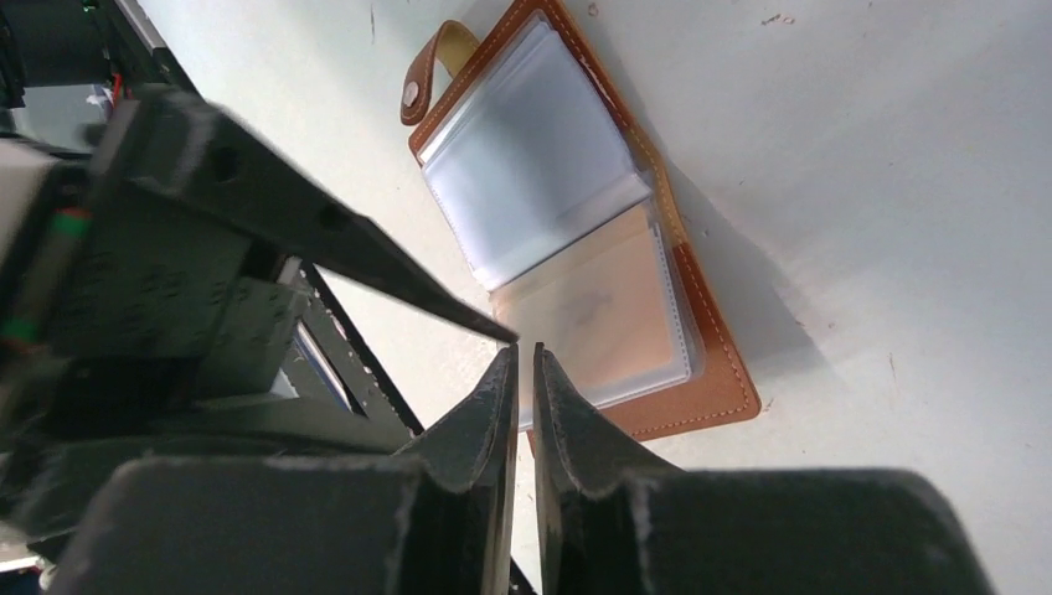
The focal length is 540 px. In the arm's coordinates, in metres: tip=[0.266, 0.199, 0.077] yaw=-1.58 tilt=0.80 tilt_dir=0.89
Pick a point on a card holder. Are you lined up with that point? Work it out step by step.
Card holder: at (546, 174)
Going straight down, the gripper lands at: (607, 305)
Error right in the image ≈ -0.036 m
Error up in the image ≈ 0.038 m
Image right, in the arm's axes = (cos(yaw), sin(yaw)) = (cos(-1.58), sin(-1.58)) = (-0.009, -1.000)
Image up, in the arm's axes = (-sin(yaw), cos(yaw)) = (1.000, -0.009)
Move = error right × image right + error up × image up = -0.036 × (-0.009, -1.000) + 0.038 × (1.000, -0.009) = (0.038, 0.036) m
Goal = tip + move = (0.266, 0.199) + (0.038, 0.036) = (0.304, 0.235) m
Distance to move = √(0.038² + 0.036²) = 0.052 m
Lined up (within 0.02 m)? 0.052 ≥ 0.02, so no
